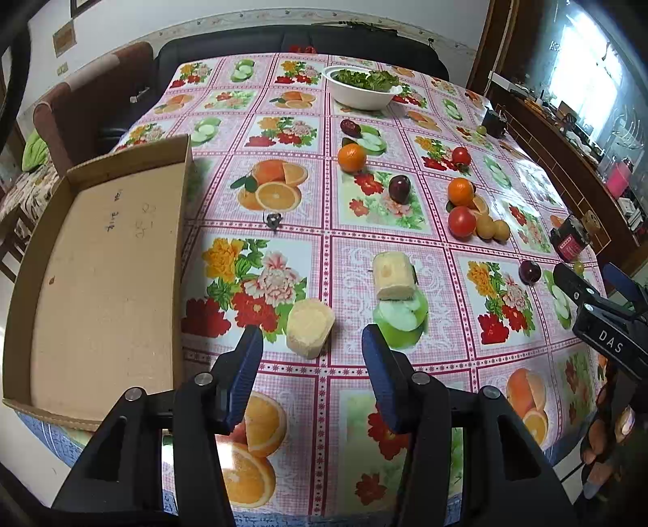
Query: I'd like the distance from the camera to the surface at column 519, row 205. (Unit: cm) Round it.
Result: 29 centimetres
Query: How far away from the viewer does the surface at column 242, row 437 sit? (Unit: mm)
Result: 125 millimetres
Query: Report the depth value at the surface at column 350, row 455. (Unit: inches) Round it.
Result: 5 inches
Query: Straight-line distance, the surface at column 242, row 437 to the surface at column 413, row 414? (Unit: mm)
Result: 114 millimetres
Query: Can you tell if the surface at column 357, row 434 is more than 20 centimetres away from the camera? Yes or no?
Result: no
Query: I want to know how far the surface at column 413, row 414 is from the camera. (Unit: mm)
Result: 64 millimetres
